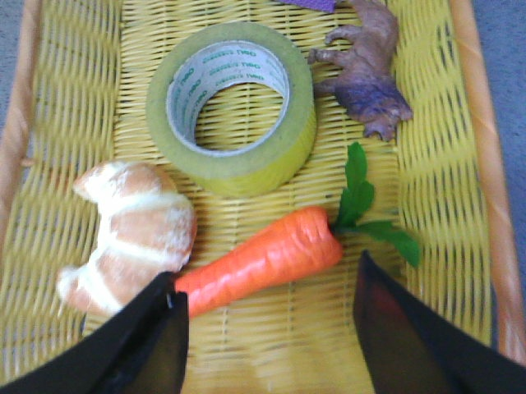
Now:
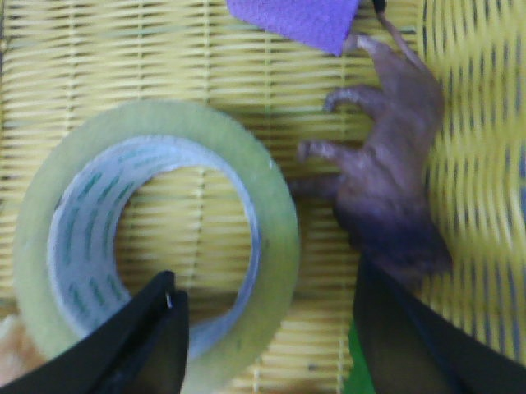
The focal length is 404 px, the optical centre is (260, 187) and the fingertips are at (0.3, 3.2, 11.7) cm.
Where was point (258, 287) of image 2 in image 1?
[290, 108]
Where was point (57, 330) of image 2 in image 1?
[174, 144]
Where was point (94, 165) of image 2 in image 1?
[191, 60]
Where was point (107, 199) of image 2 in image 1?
[193, 96]
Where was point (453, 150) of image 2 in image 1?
[407, 51]
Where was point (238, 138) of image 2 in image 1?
[274, 35]
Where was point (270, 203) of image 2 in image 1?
[294, 65]
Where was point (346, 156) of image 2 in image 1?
[339, 54]
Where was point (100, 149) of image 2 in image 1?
[195, 51]
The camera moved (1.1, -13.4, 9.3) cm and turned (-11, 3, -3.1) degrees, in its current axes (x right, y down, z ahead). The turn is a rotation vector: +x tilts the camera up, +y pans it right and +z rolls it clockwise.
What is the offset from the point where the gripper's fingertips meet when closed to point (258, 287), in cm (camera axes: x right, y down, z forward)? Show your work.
In image 1: (290, 108)
Lens distortion: small
Corrected for the turn = (290, 108) rotated by (11, -3, 3.1) degrees = (277, 25)
Disparity in y = 25 − 287 = -262 px
Pixels from centre = 25 − 187 = -162 px
Depth = (focal length × move down − pixels from centre × move ahead) / disparity = (404 × (-13.4) − (-162) × 9.3) / (-262) = (-5413.6 − (-1506.6)) / (-262) = -3907 / (-262) = 14.9 cm
Right of the camera = (x − centre x) × depth / focal length = (258 − 260) × 14.9 / 404 = -0.1 cm
Down from the camera = (y − centre y) × depth / focal length = (287 − 187) × 14.9 / 404 = 3.7 cm
Offset = (right, down, depth) − fingertips = (-0.1, 3.7, 14.9) − (0.3, 3.2, 11.7) = (-0.4, 0.5, 3.2) cm
Would the fingertips close on that exact spot? no
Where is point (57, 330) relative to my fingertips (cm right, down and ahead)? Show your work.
In image 1: (174, 144)
Lens distortion: small
Corrected for the turn = (174, 144) rotated by (11, -3, 3.1) degrees = (152, 56)
Disparity in y = 56 − 330 = -274 px
Pixels from centre = 56 − 187 = -131 px
Depth = (focal length × move down − pixels from centre × move ahead) / disparity = (404 × (-13.4) − (-131) × 9.3) / (-274) = (-5413.6 − (-1218.3)) / (-274) = -4195.3 / (-274) = 15.3 cm
Right of the camera = (x − centre x) × depth / focal length = (57 − 260) × 15.3 / 404 = -7.7 cm
Down from the camera = (y − centre y) × depth / focal length = (330 − 187) × 15.3 / 404 = 5.4 cm
Offset = (right, down, depth) − fingertips = (-7.7, 5.4, 15.3) − (0.3, 3.2, 11.7) = (-8.0, 2.2, 3.6) cm
Would the fingertips close on that exact spot? no
